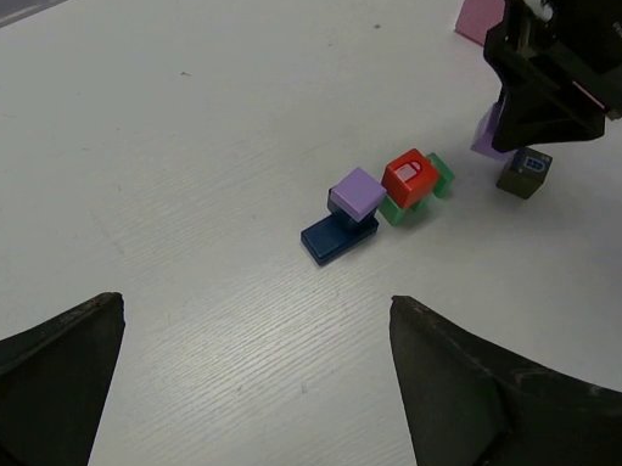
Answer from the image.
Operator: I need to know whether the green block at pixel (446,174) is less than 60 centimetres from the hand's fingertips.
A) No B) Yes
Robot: B) Yes
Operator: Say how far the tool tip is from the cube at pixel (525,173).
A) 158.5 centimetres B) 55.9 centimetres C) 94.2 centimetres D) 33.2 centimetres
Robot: D) 33.2 centimetres
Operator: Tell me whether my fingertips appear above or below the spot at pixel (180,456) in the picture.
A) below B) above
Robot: B) above
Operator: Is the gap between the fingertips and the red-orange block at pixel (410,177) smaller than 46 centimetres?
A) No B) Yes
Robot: B) Yes
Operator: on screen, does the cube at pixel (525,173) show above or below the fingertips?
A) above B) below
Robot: A) above
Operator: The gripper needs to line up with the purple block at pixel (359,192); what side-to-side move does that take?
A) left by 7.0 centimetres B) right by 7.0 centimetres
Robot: B) right by 7.0 centimetres
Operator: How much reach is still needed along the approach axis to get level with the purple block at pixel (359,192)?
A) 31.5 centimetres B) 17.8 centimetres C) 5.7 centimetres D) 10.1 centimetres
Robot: B) 17.8 centimetres
